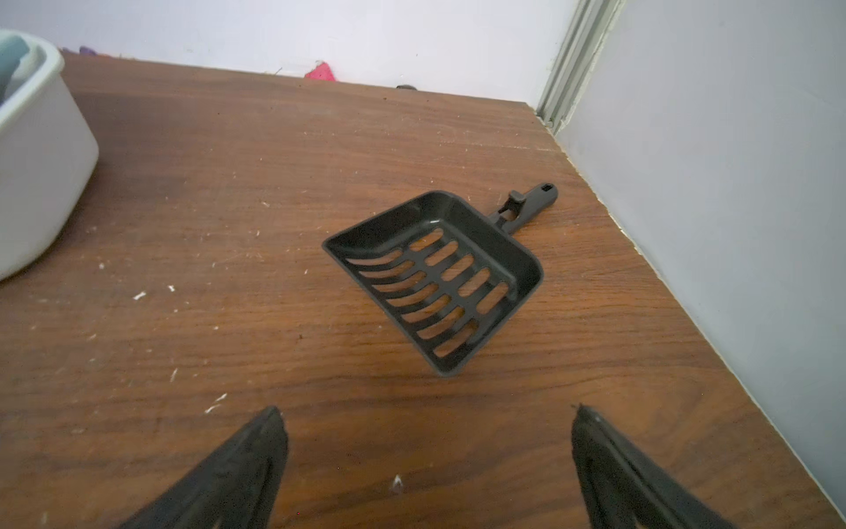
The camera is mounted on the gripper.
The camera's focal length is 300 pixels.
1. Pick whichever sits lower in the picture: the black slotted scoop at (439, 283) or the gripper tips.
the gripper tips
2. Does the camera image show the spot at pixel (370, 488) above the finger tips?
no
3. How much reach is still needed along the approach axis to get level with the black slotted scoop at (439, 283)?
10.9 centimetres
